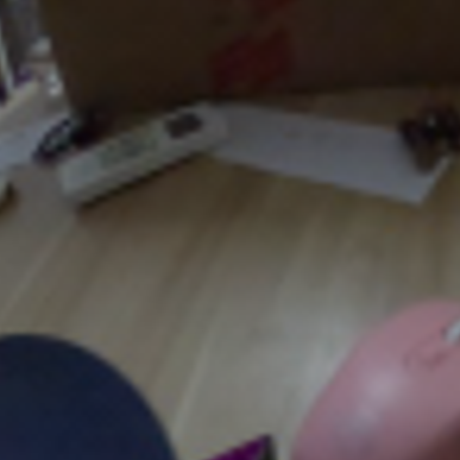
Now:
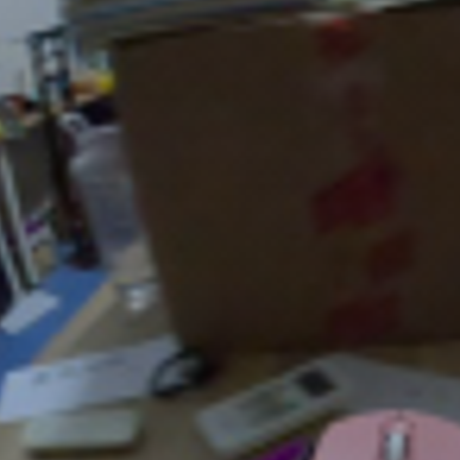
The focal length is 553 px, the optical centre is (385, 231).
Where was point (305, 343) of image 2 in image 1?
[193, 95]
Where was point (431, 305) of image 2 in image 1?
[326, 45]
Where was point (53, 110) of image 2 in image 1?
out of view
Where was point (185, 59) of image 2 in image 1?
out of view
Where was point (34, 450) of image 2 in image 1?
out of view
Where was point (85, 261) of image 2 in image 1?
hidden
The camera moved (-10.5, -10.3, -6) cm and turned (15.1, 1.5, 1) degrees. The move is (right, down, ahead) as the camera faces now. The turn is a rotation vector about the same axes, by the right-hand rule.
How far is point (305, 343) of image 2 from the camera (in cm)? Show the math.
Same point in image 1: (193, 95)
Lens distortion: too large to triangulate
Depth ≈ 52.7 cm
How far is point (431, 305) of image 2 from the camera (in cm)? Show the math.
Same point in image 1: (326, 45)
Lens distortion: too large to triangulate
Depth ≈ 51.4 cm
